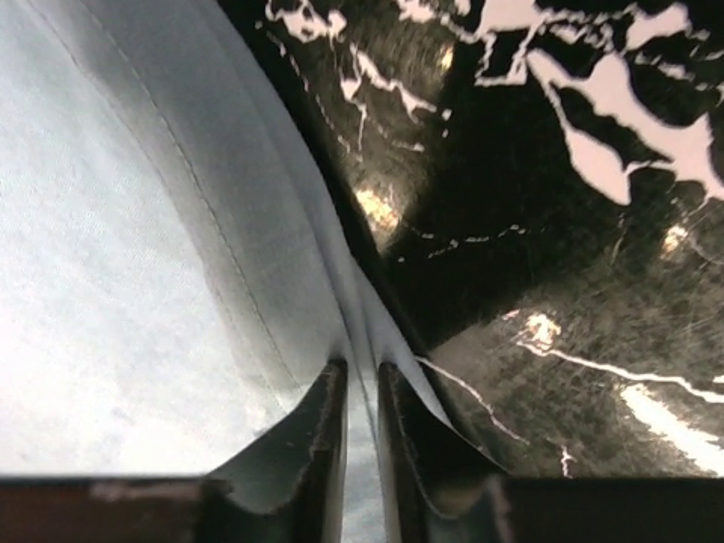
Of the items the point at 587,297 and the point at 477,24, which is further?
the point at 587,297

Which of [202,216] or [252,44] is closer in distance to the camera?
[252,44]

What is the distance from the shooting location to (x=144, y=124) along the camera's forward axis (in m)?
0.13

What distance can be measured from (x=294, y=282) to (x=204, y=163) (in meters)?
0.03

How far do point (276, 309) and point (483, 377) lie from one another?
2.12 inches

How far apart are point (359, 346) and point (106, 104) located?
0.259ft

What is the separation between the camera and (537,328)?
127 mm

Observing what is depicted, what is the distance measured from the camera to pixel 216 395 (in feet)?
0.64

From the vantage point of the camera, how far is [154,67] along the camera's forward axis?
0.12m

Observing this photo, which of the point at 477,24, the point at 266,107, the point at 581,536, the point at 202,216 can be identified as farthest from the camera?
the point at 202,216

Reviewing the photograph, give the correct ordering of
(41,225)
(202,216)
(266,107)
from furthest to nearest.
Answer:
(41,225)
(202,216)
(266,107)

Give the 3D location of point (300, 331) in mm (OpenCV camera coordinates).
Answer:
(-15, 15, 150)

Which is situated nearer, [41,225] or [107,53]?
[107,53]

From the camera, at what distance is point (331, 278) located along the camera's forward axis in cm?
13.8

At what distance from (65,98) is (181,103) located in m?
0.03

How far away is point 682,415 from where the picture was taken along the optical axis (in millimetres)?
128

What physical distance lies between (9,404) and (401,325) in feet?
0.70

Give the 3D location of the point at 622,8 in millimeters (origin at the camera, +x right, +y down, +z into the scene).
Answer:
(37, -37, 84)

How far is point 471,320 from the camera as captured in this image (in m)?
0.13

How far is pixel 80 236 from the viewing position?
0.16m

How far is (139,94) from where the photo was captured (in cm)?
12.1

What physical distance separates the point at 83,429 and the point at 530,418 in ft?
0.65

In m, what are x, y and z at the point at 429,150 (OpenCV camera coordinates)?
(0.012, -0.022, 0.109)
